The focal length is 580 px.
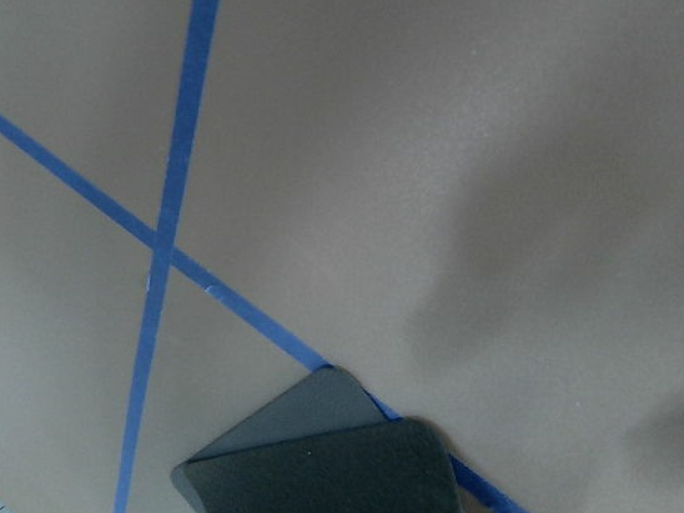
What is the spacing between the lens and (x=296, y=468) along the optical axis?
24.2 centimetres

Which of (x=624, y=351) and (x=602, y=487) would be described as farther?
(x=602, y=487)

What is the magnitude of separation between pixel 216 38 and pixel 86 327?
186mm

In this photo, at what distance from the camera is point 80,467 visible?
15.12 inches

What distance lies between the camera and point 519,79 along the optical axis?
140 mm

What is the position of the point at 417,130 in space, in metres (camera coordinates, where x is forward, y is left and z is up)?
(0.159, -0.021, 0.035)

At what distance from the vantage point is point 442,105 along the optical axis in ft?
0.501

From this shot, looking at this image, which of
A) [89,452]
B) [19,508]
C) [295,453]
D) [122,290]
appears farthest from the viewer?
[19,508]

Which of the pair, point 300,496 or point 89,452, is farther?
point 89,452

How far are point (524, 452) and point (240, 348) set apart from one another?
118mm

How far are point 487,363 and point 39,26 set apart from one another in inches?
8.23

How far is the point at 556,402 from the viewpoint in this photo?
0.565 feet

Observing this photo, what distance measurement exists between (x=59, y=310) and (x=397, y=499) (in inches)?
8.18

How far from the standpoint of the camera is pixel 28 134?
0.257 metres

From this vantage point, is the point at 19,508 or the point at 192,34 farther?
the point at 19,508

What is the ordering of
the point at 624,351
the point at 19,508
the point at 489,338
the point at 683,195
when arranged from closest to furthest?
1. the point at 683,195
2. the point at 624,351
3. the point at 489,338
4. the point at 19,508

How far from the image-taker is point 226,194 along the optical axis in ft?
0.682

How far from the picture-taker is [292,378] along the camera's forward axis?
231 millimetres

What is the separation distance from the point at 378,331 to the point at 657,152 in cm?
10.1

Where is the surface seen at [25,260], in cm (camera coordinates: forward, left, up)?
(30.6, 17.0, -0.2)

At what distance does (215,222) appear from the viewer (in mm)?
217

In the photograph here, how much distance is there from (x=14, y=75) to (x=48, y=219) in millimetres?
68

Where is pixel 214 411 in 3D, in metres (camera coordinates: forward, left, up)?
(0.270, 0.060, -0.073)
